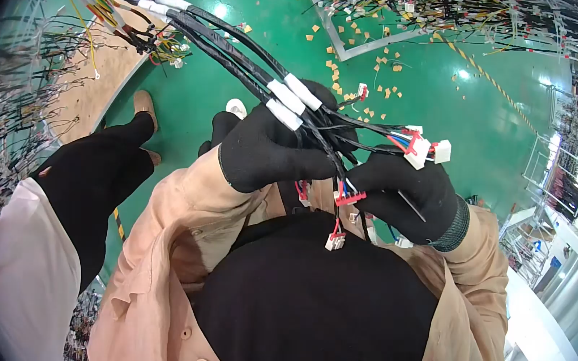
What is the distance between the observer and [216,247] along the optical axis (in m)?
0.220

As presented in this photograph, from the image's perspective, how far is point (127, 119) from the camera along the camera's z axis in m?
0.927

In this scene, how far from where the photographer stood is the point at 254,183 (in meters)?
0.168

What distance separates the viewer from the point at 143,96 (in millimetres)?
928

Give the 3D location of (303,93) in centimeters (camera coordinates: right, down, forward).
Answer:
(1.0, -6.7, 16.3)

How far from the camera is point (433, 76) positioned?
128.1 centimetres

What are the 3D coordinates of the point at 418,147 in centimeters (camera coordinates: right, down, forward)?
(8.8, -2.3, 13.1)

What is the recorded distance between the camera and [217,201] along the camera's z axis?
7.21 inches

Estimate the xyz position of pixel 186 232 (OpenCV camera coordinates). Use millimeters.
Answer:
(-103, 52, 202)

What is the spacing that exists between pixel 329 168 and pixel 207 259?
0.521ft

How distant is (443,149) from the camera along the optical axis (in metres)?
0.135

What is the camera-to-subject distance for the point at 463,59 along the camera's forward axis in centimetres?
126.5

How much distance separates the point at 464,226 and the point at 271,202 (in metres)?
0.230

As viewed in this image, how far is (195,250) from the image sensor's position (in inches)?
8.13
